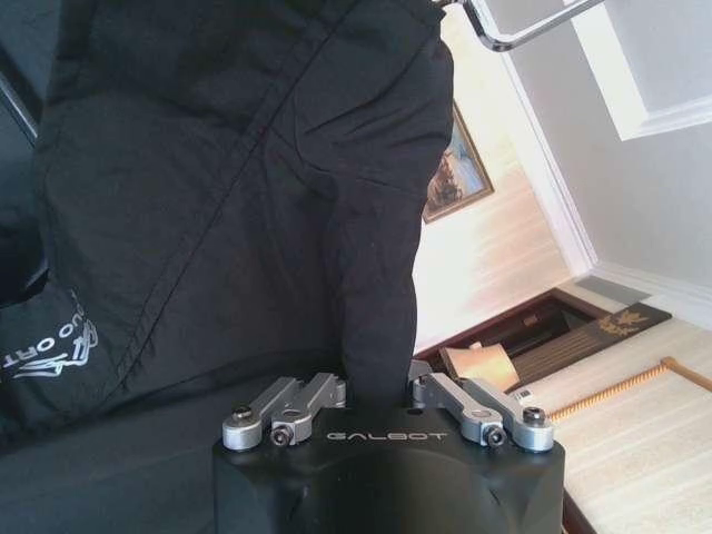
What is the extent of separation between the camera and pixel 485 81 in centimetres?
343.4

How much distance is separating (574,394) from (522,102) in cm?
231.0

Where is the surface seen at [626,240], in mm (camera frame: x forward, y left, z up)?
(3045, -1945, 207)

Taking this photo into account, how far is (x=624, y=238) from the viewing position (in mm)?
3061

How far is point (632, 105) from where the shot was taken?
8.049 ft

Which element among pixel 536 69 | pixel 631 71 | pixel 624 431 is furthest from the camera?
pixel 536 69

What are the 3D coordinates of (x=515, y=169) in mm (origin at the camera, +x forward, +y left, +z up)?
(3537, -1342, 819)

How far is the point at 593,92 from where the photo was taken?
2.592 meters

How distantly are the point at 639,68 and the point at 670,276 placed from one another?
1.303 m

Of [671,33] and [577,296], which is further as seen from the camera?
[577,296]

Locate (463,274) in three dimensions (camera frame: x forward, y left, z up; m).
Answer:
(3.684, -0.950, -0.035)

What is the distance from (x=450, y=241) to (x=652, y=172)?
152.4cm

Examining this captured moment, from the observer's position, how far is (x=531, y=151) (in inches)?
138.17

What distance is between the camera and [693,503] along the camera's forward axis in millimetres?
1454

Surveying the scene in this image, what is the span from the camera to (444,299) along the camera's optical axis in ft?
12.212

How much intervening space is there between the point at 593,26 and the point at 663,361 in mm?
1837

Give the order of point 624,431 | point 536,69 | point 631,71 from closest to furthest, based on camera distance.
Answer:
point 624,431
point 631,71
point 536,69

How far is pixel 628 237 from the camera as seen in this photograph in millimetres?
3005

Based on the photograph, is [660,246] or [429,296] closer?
[660,246]

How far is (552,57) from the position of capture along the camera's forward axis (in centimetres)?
280.3

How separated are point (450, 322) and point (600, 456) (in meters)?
1.979

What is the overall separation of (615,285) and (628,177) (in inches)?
34.43

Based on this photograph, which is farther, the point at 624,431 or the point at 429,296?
the point at 429,296
